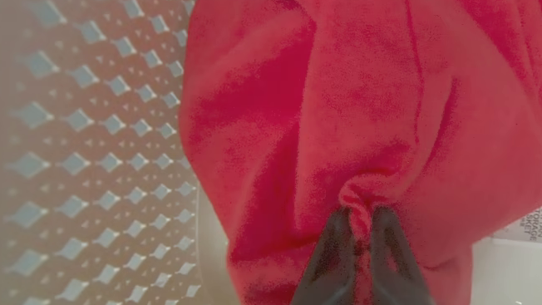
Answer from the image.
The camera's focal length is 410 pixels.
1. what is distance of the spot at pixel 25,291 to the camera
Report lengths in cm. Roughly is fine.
13 cm or so.
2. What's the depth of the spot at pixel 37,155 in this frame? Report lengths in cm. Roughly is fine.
13 cm from the camera.
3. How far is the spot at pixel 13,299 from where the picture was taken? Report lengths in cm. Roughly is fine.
About 12 cm from the camera.
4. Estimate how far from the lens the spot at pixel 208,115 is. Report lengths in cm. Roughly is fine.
Its depth is about 15 cm.
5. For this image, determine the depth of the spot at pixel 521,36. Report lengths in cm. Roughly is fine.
Looks like 13 cm.
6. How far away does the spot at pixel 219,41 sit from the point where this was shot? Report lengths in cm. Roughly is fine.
That's 16 cm.
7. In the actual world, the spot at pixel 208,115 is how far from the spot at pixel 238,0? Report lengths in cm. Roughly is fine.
Roughly 4 cm.
